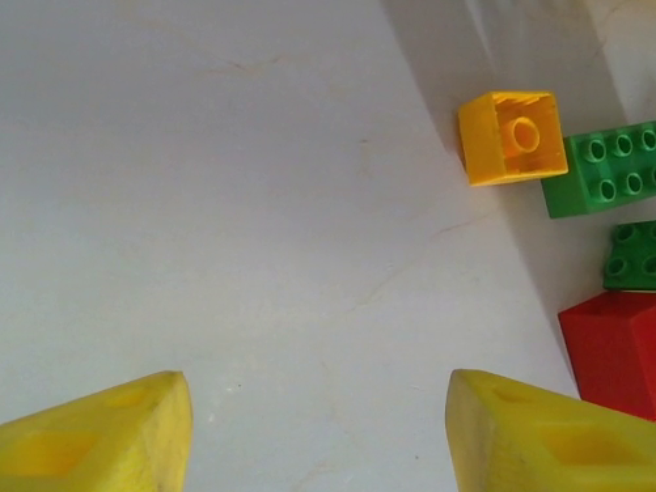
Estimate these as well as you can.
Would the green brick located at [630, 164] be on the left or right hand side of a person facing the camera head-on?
left
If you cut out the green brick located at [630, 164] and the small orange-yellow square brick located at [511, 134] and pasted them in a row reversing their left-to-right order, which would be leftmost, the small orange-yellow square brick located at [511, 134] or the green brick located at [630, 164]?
the green brick
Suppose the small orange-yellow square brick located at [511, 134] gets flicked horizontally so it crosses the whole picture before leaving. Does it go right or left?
left
